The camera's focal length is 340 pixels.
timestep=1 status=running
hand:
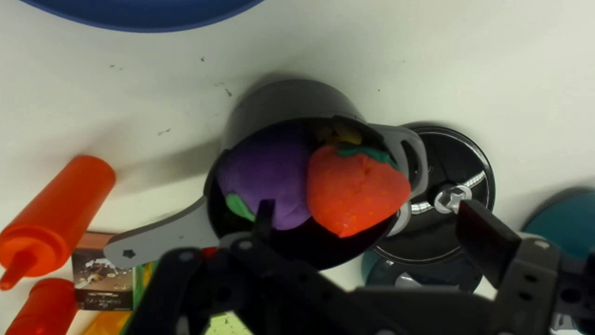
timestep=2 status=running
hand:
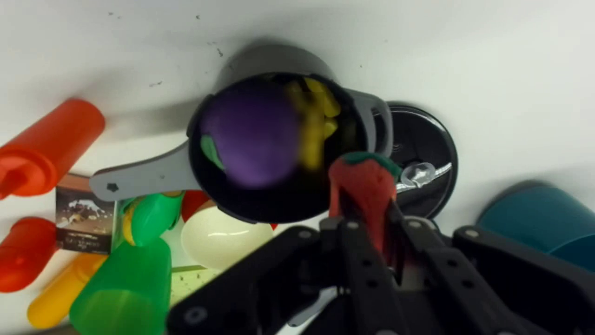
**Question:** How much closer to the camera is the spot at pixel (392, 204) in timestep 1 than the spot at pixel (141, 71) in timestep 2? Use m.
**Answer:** 0.084m

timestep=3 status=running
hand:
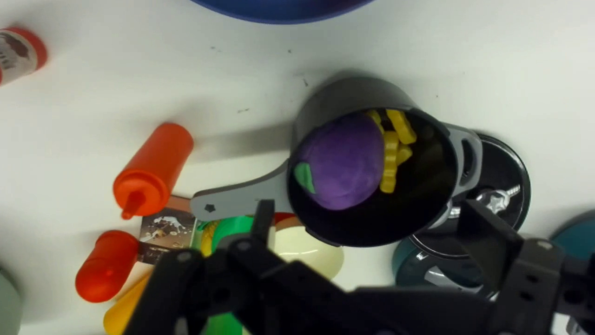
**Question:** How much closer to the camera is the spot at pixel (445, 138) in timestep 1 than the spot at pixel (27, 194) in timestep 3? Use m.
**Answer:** 0.050m

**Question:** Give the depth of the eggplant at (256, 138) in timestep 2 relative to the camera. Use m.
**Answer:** 0.215m

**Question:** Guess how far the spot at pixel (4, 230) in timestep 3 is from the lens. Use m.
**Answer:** 0.341m

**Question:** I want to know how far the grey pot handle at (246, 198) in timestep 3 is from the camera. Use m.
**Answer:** 0.241m

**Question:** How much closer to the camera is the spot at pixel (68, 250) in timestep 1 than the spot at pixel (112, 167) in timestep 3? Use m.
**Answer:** 0.118m

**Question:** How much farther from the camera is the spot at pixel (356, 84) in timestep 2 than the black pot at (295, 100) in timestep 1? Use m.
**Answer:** 0.093m

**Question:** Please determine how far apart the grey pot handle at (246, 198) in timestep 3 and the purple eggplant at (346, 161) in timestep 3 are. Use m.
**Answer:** 0.075m

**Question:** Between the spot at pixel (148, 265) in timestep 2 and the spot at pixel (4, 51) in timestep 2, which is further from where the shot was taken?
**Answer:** the spot at pixel (148, 265) in timestep 2

